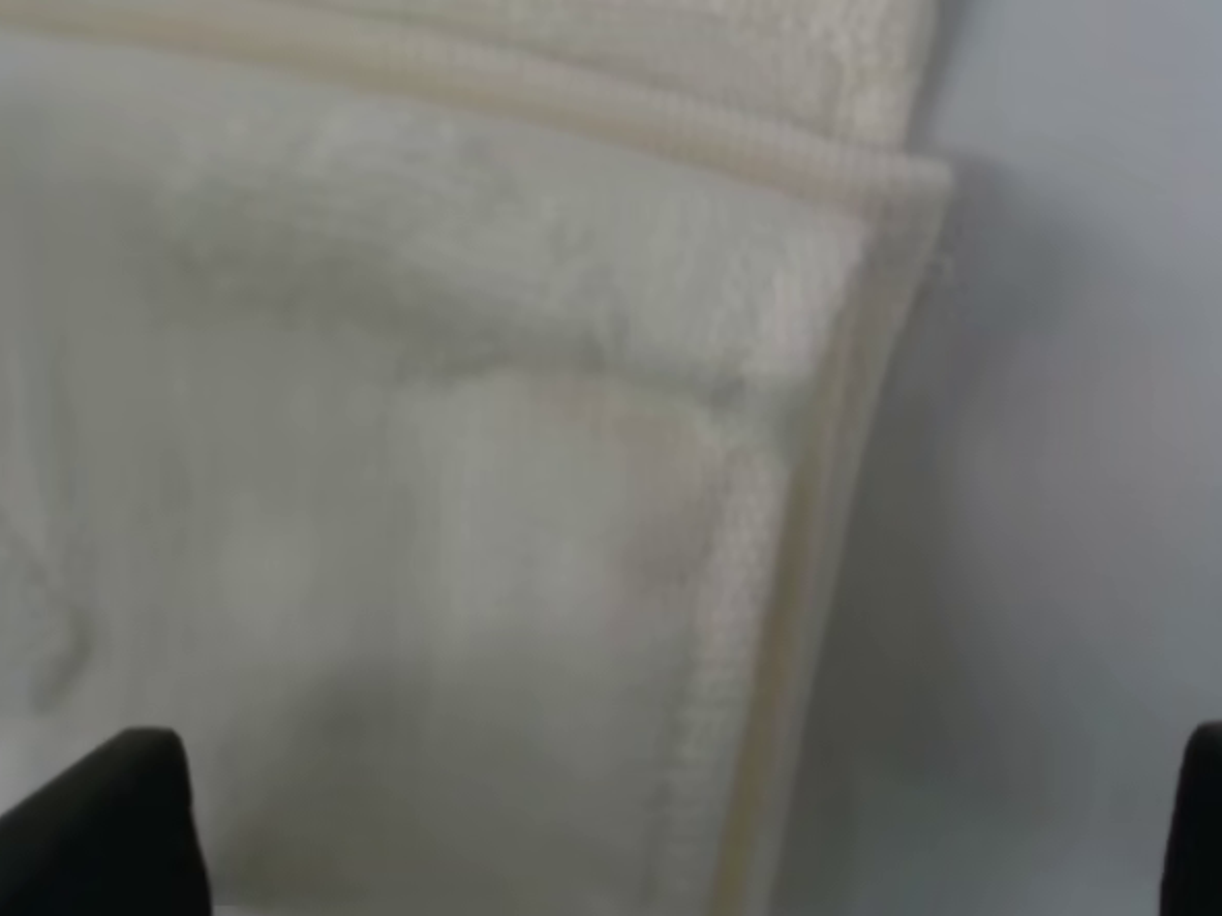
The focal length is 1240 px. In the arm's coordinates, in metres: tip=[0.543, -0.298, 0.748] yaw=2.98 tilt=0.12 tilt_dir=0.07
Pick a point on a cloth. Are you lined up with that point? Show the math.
Cloth: at (807, 38)
Where the gripper would land: (686, 727)
Offset right in the picture ≈ 0.009 m
Offset up in the picture ≈ 0.064 m
Picture right, in the arm's axes = (cos(yaw), sin(yaw)) = (cos(2.98), sin(2.98)) = (-0.987, 0.161)
Picture up, in the arm's axes = (-sin(yaw), cos(yaw)) = (-0.161, -0.987)
Move = offset right × picture right + offset up × picture up = 0.009 × (-0.987, 0.161) + 0.064 × (-0.161, -0.987) = (-0.019, -0.062) m
Target = tip + move = (0.543, -0.298) + (-0.019, -0.062) = (0.524, -0.360) m
Distance to move = √((-0.019)² + (-0.062)²) = 0.065 m
Lined up (within 0.02 m)? 0.065 ≥ 0.02, so no
